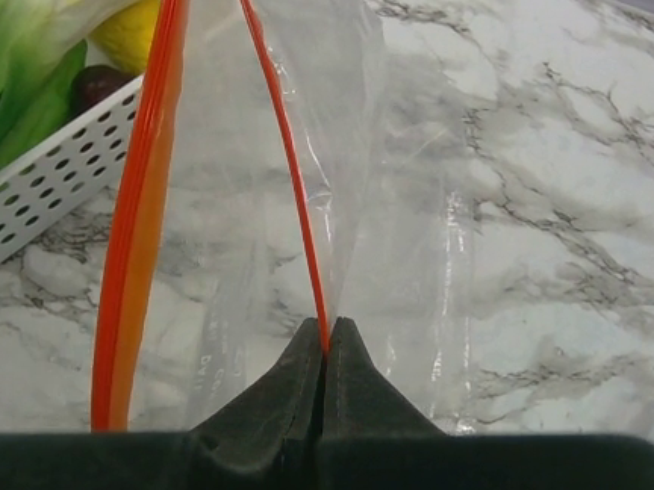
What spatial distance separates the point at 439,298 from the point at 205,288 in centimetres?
14.3

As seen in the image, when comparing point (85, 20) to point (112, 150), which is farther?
point (112, 150)

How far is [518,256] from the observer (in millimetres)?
384

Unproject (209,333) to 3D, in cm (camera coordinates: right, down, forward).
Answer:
(-6.7, 5.1, 34.5)

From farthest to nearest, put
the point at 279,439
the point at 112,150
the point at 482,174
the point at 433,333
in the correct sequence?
1. the point at 482,174
2. the point at 433,333
3. the point at 112,150
4. the point at 279,439

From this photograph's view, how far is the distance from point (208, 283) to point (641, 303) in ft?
0.921

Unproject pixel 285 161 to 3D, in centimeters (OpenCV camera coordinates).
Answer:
(-2.6, -5.4, 38.4)

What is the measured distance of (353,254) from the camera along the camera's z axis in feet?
1.215

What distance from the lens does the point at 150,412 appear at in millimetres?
327

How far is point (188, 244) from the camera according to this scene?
1.183 ft

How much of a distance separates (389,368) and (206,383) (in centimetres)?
10.6

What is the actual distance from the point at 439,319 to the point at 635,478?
1.108 ft

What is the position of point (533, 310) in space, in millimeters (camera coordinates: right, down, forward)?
(132, 42, 373)

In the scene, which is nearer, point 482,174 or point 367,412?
point 367,412

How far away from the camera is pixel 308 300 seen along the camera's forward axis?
358 mm

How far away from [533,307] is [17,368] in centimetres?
30.4

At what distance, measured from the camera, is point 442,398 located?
34.8 centimetres

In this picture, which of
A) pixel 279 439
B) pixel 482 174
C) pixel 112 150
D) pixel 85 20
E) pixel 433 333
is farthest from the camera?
pixel 482 174

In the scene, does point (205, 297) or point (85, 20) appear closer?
point (85, 20)

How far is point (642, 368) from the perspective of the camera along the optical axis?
1.208 ft

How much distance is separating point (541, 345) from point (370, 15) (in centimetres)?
26.1

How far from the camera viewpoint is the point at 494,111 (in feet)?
1.374

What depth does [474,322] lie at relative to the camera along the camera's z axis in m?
0.365
